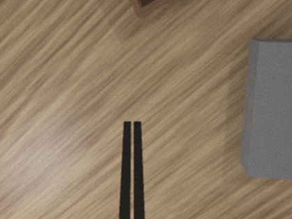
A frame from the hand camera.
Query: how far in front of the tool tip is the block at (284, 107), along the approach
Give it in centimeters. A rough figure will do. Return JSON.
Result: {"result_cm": 6}
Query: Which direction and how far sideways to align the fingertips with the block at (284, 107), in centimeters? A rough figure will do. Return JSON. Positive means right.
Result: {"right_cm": 10}
